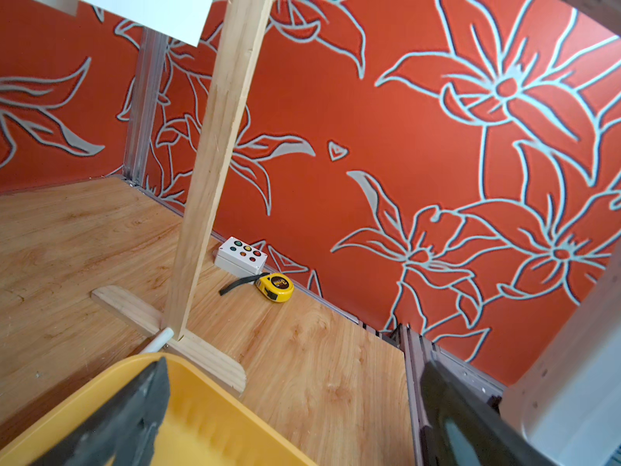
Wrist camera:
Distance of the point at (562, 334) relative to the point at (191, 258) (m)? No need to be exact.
0.33

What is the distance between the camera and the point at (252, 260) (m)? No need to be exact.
0.48

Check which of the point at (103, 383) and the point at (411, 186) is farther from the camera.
point at (411, 186)

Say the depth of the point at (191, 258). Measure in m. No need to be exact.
0.26

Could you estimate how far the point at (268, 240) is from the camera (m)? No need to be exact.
0.62

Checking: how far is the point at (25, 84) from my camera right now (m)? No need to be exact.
0.38

